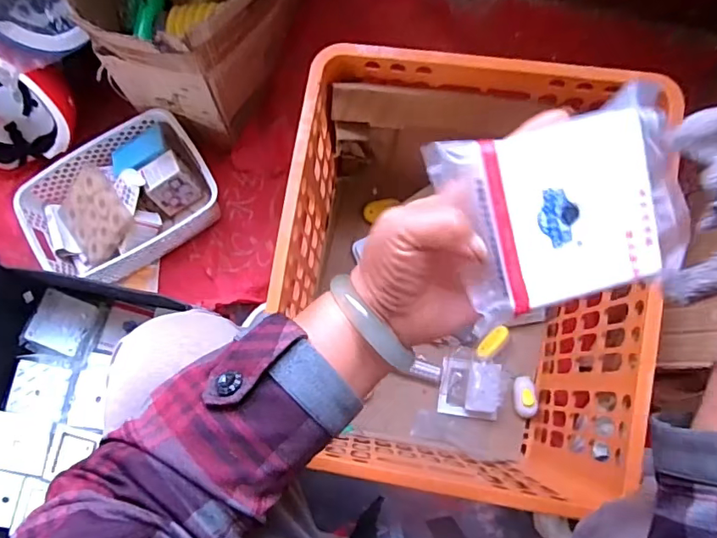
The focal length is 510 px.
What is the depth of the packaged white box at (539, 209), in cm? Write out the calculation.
Endpoints: (434, 191), (665, 119)
Physical size ≈ 13.3 cm
Size in pixels = sqrt((665 - 434)^2 + (191 - 119)^2) = 242 px
Distance from the camera = focal length * physical size / size in pixels = 510 * 13.3 / 242 = 28.0 cm
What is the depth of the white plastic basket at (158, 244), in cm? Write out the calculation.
Endpoints: (30, 249), (200, 154)
Physical size ≈ 31.6 cm
Size in pixels = sqrt((200 - 30)^2 + (249 - 154)^2) = 195 px
Distance from the camera = focal length * physical size / size in pixels = 510 * 31.6 / 195 = 82.6 cm
